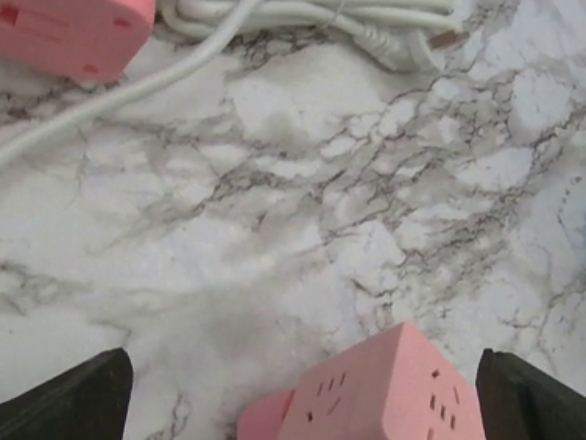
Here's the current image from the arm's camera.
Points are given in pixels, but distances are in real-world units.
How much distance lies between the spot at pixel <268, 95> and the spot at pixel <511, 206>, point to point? ~17.9 cm
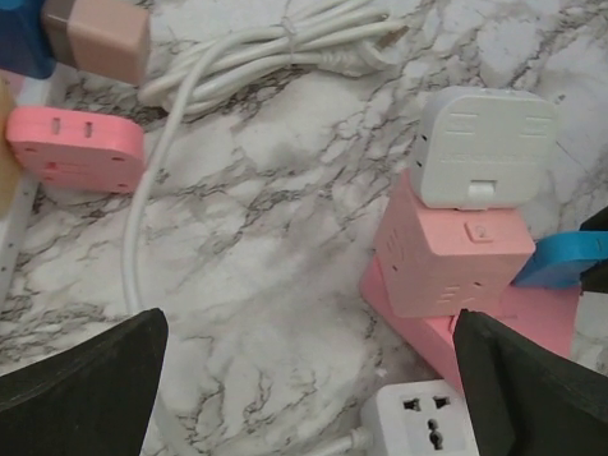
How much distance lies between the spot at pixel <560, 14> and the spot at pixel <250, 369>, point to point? ~38.9 cm
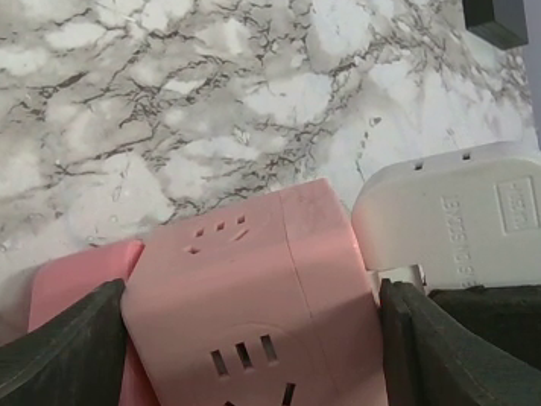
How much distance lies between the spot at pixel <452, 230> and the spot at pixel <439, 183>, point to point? ~1.3 cm
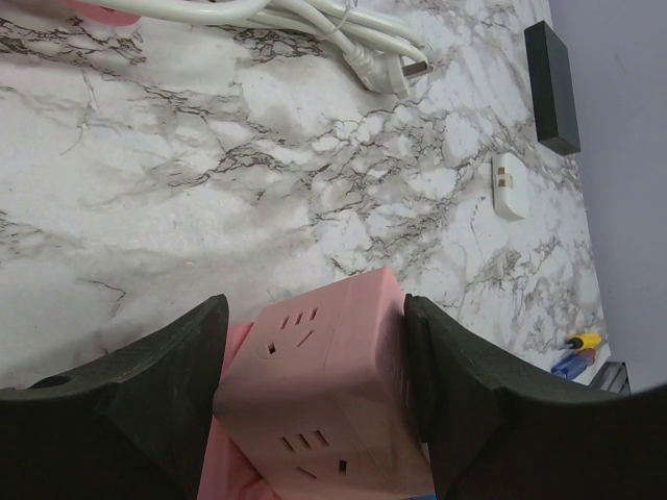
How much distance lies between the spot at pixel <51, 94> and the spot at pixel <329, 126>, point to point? ~14.9 cm
